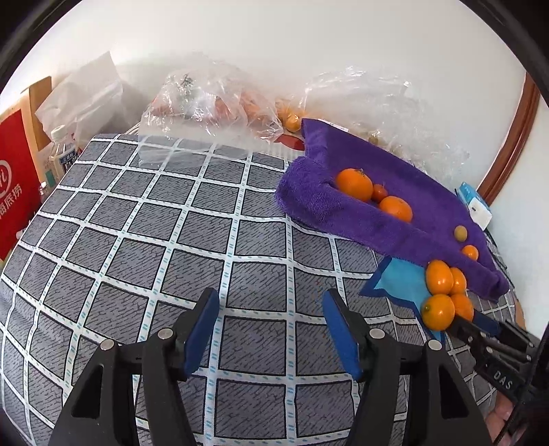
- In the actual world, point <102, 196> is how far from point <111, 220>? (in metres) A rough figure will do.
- 0.04 metres.
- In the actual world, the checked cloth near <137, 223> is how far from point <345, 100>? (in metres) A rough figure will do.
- 0.40 metres.
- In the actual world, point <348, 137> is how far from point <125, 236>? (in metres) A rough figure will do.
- 0.33 metres.
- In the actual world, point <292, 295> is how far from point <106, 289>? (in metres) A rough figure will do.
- 0.12 metres.
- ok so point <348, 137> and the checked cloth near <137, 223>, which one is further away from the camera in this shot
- Point <348, 137>.
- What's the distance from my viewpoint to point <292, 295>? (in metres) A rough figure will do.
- 0.13 metres.
